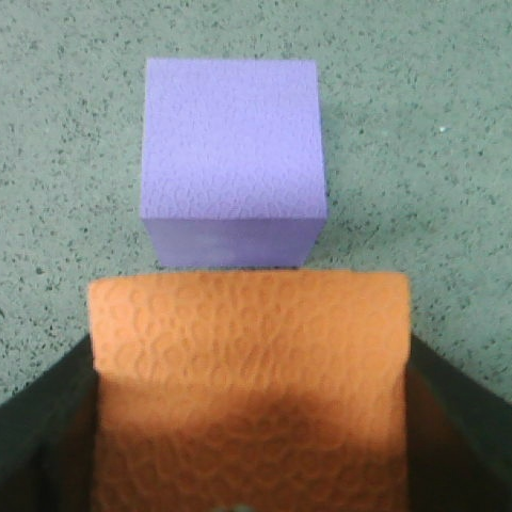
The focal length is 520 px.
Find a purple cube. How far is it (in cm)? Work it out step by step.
Pixel: (233, 162)
Endpoints: (142, 162), (323, 162)
Span in pixels = 323 - 142 = 181 px
Real span ≈ 5.9 cm
Distance from the camera = focal length × real span / span in pixels = 520 × 5.9 / 181 = 17.0 cm
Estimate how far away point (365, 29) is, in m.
0.263
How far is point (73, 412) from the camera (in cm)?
8.0
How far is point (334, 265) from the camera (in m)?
0.221
